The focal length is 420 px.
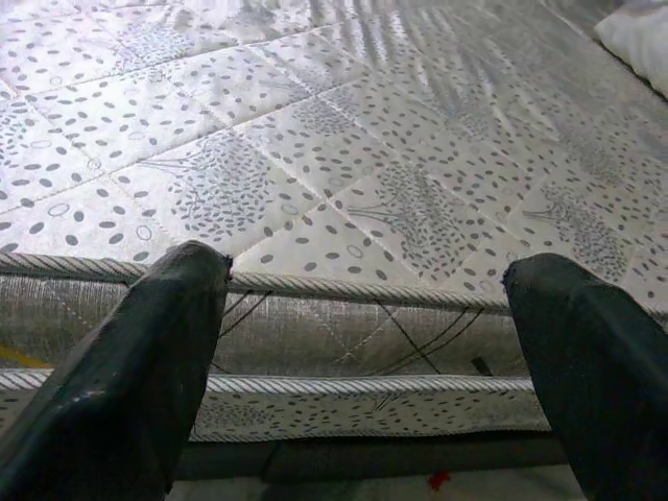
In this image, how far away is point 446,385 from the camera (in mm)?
308

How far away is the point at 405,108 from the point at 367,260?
210 mm

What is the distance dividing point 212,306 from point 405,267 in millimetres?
213

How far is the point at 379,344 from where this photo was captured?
0.892ft

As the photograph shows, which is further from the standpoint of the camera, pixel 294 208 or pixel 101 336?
pixel 294 208

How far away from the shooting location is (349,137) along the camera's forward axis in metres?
0.365

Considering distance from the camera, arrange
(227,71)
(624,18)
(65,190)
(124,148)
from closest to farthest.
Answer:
1. (65,190)
2. (124,148)
3. (227,71)
4. (624,18)

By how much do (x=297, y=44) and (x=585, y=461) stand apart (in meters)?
0.462

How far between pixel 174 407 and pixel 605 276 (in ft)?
1.194

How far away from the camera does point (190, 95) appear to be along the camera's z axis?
34.6 cm

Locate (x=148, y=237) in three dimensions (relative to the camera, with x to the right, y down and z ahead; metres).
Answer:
(-0.108, -0.006, 0.249)

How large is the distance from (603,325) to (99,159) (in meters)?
0.297

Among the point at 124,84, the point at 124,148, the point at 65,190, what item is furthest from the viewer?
the point at 124,84

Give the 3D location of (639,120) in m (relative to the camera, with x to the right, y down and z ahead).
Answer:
(0.422, -0.177, 0.588)

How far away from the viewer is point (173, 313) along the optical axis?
6.8cm

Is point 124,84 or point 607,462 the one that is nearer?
point 607,462

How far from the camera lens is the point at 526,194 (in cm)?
38.3

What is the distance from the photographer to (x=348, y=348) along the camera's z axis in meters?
0.268

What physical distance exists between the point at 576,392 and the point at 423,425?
0.330 meters

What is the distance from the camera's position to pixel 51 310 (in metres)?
0.224

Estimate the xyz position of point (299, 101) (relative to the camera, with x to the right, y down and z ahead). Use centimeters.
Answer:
(-3.1, -13.1, 38.2)

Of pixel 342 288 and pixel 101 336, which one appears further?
pixel 342 288

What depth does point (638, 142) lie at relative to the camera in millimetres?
536
